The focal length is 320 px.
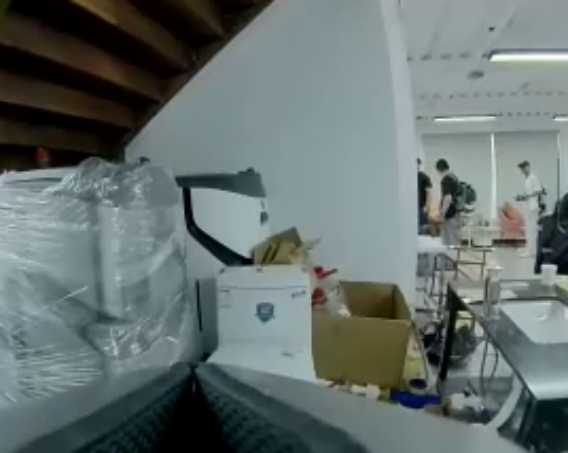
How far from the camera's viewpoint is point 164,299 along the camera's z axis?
3.164ft

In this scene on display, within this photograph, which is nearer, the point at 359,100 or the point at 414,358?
the point at 414,358

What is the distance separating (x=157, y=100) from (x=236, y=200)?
3.262ft

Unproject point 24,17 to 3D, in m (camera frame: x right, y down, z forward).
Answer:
(-0.998, -0.867, 0.861)

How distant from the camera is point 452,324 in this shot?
1.63 m

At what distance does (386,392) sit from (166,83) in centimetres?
212.9

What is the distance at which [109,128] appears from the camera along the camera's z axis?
1896 millimetres

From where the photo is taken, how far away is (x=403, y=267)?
2089mm

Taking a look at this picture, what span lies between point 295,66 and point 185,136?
82.0 cm

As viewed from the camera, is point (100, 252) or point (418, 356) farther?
point (418, 356)

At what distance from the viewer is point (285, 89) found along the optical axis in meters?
1.85

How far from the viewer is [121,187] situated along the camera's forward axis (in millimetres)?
798

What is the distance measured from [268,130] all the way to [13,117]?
1.47m

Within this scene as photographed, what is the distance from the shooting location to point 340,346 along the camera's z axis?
143.7cm

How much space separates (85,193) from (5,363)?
2.061 ft

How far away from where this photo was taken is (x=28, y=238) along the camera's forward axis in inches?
26.91

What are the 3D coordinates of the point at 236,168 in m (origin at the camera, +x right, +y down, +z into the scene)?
(-0.286, -0.361, 1.959)

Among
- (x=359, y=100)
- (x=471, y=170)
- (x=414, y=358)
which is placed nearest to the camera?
(x=414, y=358)

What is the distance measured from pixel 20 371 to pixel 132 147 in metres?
1.69

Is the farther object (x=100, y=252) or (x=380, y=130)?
(x=380, y=130)

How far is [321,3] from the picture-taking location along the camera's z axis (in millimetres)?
1742

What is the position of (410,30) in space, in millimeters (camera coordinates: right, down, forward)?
(1502, -2105, 3284)

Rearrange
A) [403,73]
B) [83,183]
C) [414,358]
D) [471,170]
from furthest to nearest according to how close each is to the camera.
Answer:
[471,170] → [403,73] → [414,358] → [83,183]
